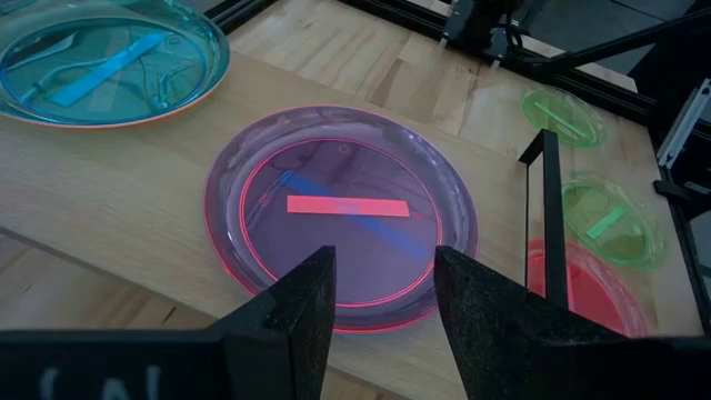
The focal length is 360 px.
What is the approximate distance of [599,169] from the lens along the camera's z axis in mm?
560

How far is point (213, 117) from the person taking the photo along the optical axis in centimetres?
24.3

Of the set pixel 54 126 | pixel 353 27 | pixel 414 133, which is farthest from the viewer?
pixel 353 27

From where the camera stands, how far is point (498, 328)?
0.227ft

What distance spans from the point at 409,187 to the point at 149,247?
0.155m

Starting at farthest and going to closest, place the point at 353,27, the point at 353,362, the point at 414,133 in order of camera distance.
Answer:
the point at 353,27
the point at 414,133
the point at 353,362

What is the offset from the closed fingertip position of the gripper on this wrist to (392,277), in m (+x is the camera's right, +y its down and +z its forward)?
(0.009, 0.022, 0.089)

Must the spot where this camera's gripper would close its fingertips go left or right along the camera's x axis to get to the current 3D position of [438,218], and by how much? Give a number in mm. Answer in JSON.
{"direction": "right", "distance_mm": 41}

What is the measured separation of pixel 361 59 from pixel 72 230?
0.511 m

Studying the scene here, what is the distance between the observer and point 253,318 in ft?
0.207

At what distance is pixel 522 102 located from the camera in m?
0.627

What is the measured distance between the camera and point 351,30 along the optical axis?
2.124ft

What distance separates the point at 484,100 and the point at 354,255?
50.0 centimetres

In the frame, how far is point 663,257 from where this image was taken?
1.556 ft

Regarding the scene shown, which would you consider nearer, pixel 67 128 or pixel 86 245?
pixel 86 245

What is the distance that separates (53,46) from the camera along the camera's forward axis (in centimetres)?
24.7

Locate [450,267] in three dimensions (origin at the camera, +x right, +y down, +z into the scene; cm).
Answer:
(2.3, 1.6, 9.1)

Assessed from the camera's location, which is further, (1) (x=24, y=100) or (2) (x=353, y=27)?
(2) (x=353, y=27)

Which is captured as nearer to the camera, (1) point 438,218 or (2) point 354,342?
(2) point 354,342

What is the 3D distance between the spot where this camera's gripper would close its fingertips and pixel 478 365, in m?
0.039

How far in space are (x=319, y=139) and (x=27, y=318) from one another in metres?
0.265

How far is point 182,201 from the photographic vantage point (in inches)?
7.85

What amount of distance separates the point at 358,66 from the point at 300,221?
44.2cm

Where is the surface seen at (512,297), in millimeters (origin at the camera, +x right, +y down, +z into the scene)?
(31, 19, 72)

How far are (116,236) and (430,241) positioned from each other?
170 mm

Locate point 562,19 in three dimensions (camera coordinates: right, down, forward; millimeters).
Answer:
(1775, -1599, 3090)

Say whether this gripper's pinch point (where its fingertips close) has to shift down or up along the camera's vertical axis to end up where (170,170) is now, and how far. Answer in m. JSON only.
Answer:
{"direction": "up", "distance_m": 0.038}
